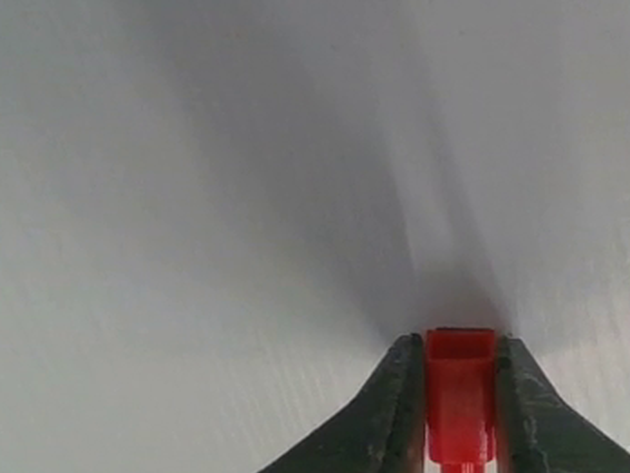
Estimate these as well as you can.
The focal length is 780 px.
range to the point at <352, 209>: 142 mm
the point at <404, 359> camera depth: 126 mm
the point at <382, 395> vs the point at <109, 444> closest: the point at <382, 395>
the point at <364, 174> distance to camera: 139 mm
